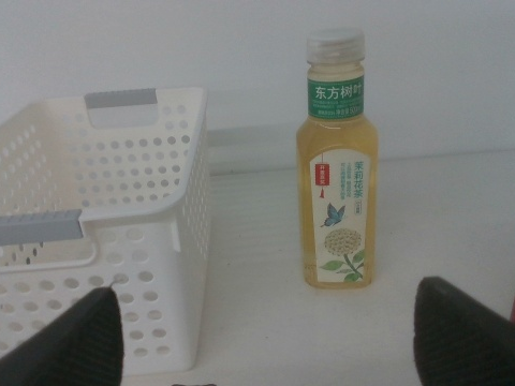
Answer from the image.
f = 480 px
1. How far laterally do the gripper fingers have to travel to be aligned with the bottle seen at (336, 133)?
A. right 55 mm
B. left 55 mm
A. right 55 mm
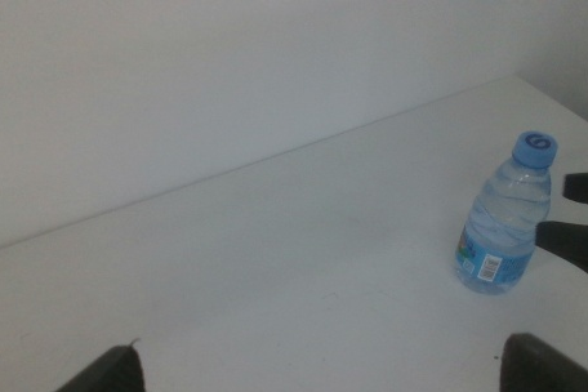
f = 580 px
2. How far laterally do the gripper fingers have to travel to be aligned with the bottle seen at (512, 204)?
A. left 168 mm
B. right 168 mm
B. right 168 mm
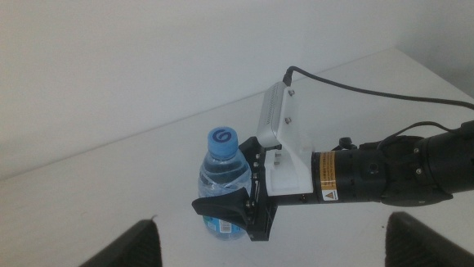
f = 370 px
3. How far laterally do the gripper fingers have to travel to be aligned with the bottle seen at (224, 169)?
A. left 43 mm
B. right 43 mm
A. left 43 mm
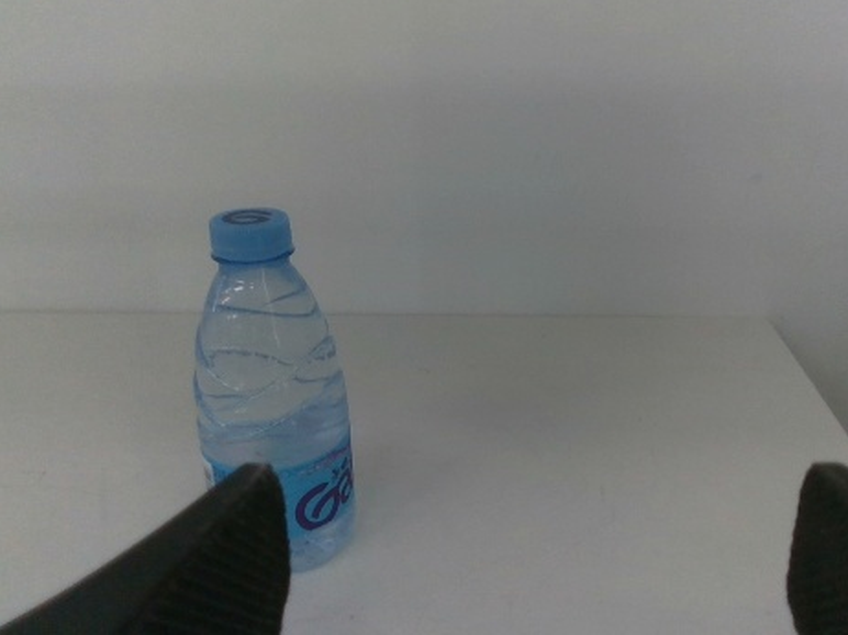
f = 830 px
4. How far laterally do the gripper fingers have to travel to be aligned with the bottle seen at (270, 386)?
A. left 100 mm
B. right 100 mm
A. left 100 mm
